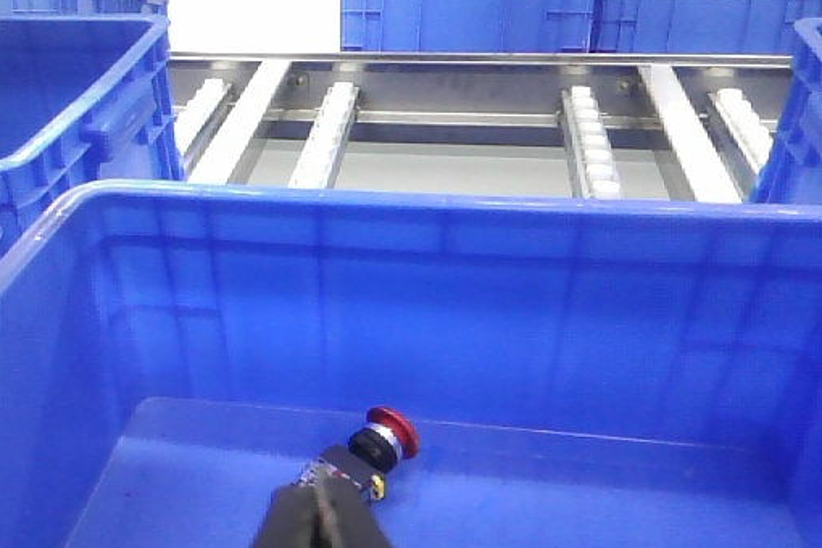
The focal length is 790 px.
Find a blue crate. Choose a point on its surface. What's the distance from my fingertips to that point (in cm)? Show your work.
Where the fingertips would meet: pixel (321, 542), depth ≈ 11.7 cm
Blue crate: pixel (511, 5), depth ≈ 134.8 cm
Ahead = object depth - fingertip depth = 134.8 - 11.7 = 123.1 cm
Right of the fingertips ≈ 35.2 cm
Down from the fingertips ≈ -57.0 cm
Distance = √(ahead² + right² + down²) = √(123.1² + 35.2² + (-57.0)²) = 140.1 cm
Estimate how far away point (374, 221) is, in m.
0.434
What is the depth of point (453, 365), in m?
0.483
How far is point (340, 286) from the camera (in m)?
0.463
